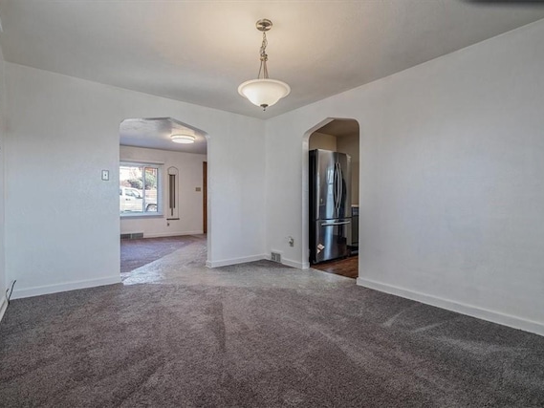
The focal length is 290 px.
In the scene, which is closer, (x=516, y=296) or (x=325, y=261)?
(x=516, y=296)

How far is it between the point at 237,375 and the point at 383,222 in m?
2.42

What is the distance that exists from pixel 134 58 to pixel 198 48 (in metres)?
0.71

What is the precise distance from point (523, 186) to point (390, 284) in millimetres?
1563

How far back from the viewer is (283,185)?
479 cm

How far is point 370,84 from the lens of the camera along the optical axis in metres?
3.54

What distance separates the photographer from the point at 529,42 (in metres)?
2.43

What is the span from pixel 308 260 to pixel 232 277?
4.15ft

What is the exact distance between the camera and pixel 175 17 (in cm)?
223

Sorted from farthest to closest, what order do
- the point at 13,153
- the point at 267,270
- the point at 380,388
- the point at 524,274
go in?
the point at 267,270 → the point at 13,153 → the point at 524,274 → the point at 380,388

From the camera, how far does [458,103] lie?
2.83 meters

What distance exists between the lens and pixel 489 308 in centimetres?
265

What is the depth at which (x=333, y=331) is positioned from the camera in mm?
2374

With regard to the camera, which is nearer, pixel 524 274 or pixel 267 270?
pixel 524 274

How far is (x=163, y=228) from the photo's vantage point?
8231mm

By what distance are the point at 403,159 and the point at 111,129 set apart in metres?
3.48

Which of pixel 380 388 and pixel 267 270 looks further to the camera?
pixel 267 270

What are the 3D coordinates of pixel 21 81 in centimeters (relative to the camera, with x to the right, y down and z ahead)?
(-265, -130, 301)

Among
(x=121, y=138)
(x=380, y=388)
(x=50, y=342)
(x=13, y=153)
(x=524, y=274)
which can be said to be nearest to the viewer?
(x=380, y=388)

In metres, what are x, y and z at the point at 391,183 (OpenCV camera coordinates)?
(1.35, -0.23, 3.39)

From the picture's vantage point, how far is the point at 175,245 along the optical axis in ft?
21.9

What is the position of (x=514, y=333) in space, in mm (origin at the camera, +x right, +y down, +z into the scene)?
(1915, 1028, 2388)

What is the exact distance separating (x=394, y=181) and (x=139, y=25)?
2.90 metres
